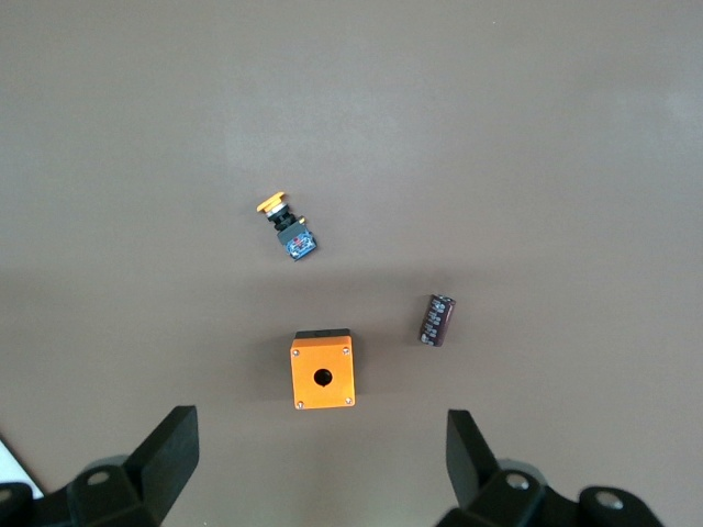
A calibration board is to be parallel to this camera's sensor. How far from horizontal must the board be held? 9 degrees
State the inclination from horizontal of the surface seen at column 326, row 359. 3 degrees
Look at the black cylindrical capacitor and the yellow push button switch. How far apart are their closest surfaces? 9.0 centimeters
